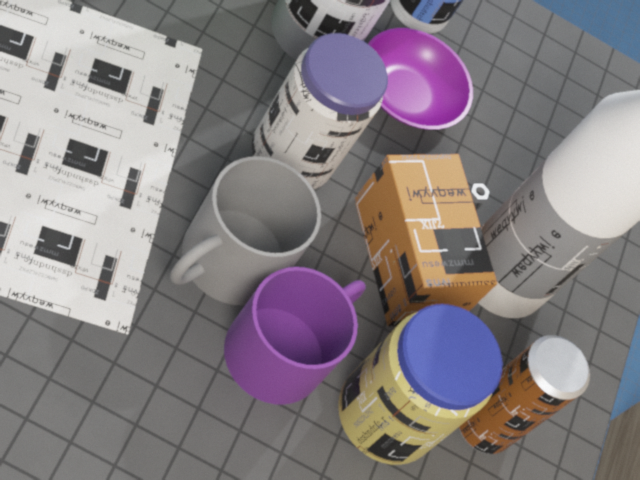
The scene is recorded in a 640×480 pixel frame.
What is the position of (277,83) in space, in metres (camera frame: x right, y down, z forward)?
(-0.039, -0.143, 1.244)

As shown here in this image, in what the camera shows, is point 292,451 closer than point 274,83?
Yes

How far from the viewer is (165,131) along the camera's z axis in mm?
1175

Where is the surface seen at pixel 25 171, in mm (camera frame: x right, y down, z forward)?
(-240, -56, 1108)

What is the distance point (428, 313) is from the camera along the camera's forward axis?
3.352 ft

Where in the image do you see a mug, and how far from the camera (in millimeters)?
[295,330], 1124 millimeters

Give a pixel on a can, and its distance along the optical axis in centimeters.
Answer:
(528, 394), 104.3 centimeters

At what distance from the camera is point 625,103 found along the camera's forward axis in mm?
1020

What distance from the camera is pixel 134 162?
1.149 metres

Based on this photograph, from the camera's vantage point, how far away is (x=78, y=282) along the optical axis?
1078mm

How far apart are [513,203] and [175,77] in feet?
1.046

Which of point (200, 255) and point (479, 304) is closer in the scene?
point (200, 255)

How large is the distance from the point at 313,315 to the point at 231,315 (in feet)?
0.220

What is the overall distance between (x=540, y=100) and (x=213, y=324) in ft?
1.458

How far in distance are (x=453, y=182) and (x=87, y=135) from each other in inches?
12.31

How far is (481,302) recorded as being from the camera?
120.5 centimetres

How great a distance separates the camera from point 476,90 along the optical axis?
1.327 m

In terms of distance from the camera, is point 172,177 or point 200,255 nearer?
point 200,255

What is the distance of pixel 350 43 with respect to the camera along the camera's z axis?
1111 mm
